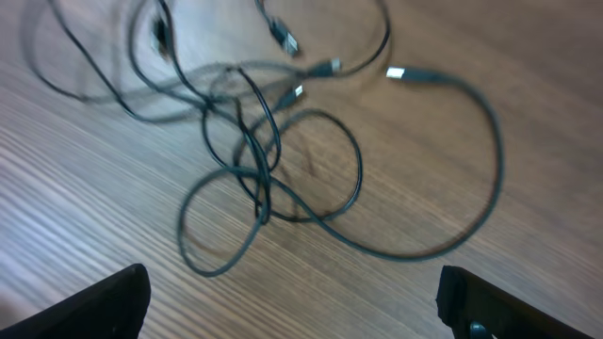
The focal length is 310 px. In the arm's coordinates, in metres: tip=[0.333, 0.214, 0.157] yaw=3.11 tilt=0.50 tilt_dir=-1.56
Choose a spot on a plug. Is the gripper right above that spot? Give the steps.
Plug: pixel (396, 72)
Where the gripper would land: (304, 225)
Gap right in the image ≈ 0.077 m
Gap up in the image ≈ 0.128 m
Image right, in the arm's axes = (cos(yaw), sin(yaw)) = (cos(3.11), sin(3.11)) = (-1.000, 0.032)
Image up, in the arm's axes = (-sin(yaw), cos(yaw)) = (-0.032, -1.000)
Move = gap right × image right + gap up × image up = 0.077 × (-1.000, 0.032) + 0.128 × (-0.032, -1.000) = (-0.081, -0.126) m
Target = tip + move = (0.333, 0.214) + (-0.081, -0.126) = (0.252, 0.088) m
Distance to move = √((-0.081)² + (-0.126)²) = 0.150 m
Lined up (within 0.02 m)? 0.150 ≥ 0.02, so no
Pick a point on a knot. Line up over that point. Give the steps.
Knot: pixel (256, 174)
Where the gripper would land: (304, 225)
Gap right in the image ≈ -0.040 m
Gap up in the image ≈ 0.042 m
Image right, in the arm's axes = (cos(yaw), sin(yaw)) = (cos(3.11), sin(3.11)) = (-1.000, 0.032)
Image up, in the arm's axes = (-sin(yaw), cos(yaw)) = (-0.032, -1.000)
Move = gap right × image right + gap up × image up = -0.040 × (-1.000, 0.032) + 0.042 × (-0.032, -1.000) = (0.039, -0.043) m
Target = tip + move = (0.333, 0.214) + (0.039, -0.043) = (0.372, 0.171) m
Distance to move = √(0.039² + (-0.043)²) = 0.058 m
Already lined up (within 0.02 m)? 0.058 ≥ 0.02, so no
